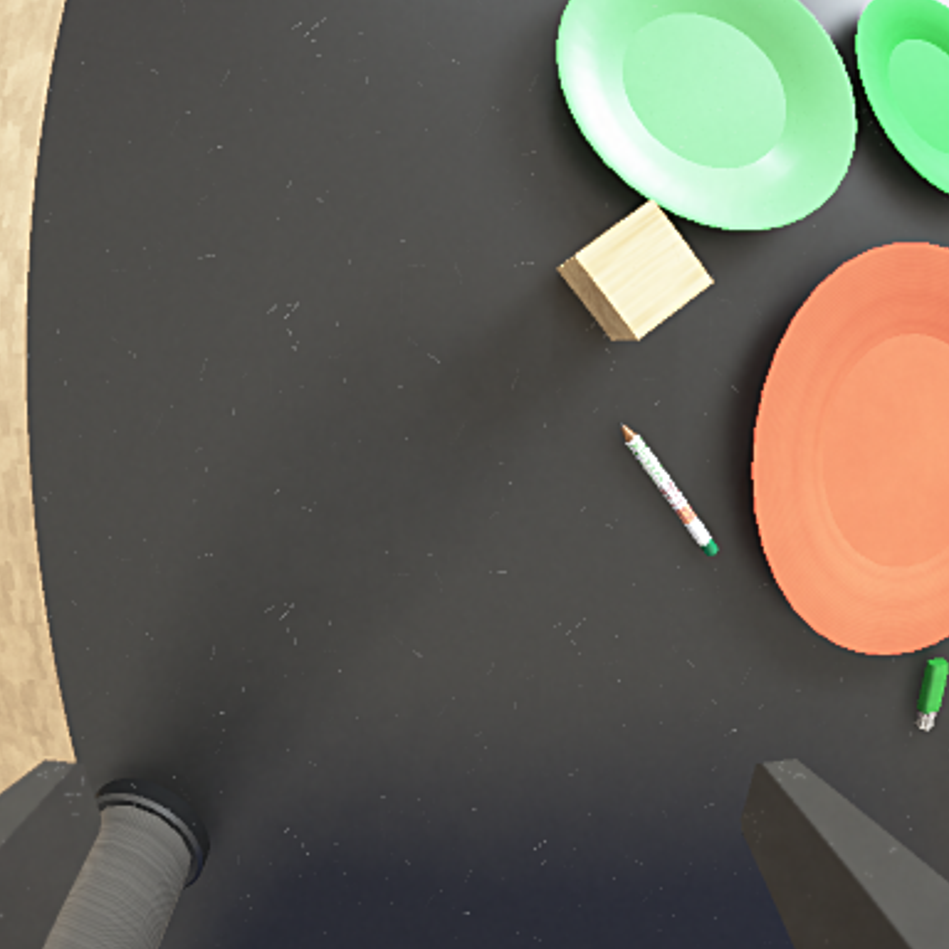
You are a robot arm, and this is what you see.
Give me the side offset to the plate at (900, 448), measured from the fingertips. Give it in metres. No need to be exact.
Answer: 0.28 right
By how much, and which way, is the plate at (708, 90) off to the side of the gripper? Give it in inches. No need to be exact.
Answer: 6 right
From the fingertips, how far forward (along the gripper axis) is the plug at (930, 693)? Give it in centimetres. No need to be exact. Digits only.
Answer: 24
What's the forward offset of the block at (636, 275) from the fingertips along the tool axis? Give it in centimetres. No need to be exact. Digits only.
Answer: 21
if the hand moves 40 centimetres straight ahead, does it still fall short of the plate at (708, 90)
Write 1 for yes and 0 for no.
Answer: 0
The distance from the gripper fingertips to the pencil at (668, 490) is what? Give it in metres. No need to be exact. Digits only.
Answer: 0.28
